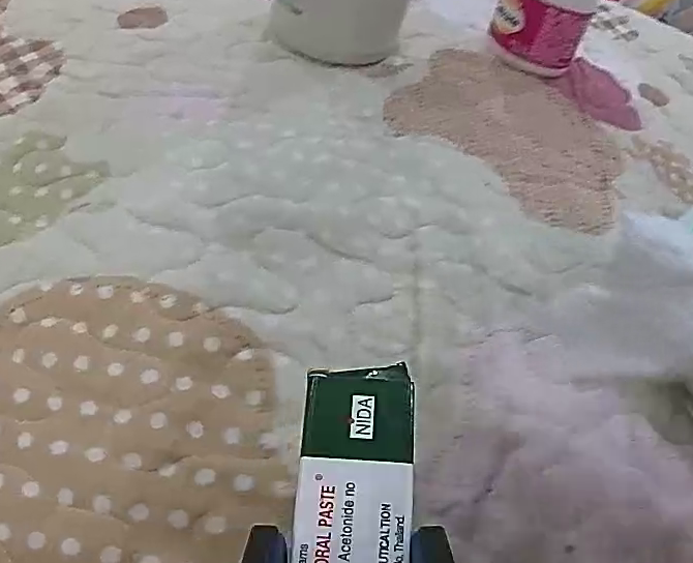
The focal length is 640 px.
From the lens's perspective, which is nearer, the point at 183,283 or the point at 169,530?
the point at 169,530

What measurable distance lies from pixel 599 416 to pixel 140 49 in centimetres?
24.6

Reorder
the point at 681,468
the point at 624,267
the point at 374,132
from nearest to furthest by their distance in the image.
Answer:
the point at 624,267 < the point at 681,468 < the point at 374,132

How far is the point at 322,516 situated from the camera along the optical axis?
0.113 meters

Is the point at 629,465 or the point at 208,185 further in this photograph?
the point at 208,185

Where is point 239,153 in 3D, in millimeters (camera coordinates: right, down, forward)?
(-40, -49, 237)

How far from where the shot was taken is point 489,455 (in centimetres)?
17.8

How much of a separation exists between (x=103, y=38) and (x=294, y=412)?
0.210 m

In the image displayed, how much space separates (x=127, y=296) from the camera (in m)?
0.188

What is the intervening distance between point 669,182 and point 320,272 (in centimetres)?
19.6

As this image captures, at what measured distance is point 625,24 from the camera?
1.355 ft

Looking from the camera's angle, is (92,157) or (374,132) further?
(374,132)

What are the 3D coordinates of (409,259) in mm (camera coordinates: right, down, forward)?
(21, -8, 219)

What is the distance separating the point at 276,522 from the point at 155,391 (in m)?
0.050

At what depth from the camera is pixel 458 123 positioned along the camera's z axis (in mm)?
277

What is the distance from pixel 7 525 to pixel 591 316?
157mm

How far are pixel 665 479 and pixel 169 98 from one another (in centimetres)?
23.6

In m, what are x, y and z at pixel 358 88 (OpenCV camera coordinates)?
(0.005, -0.087, 0.279)

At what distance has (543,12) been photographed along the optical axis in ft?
0.974

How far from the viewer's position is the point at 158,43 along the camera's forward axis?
0.910 ft

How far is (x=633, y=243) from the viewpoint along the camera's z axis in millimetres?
146

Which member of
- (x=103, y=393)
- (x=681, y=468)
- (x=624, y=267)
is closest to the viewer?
(x=624, y=267)

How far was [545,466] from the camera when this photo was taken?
180mm
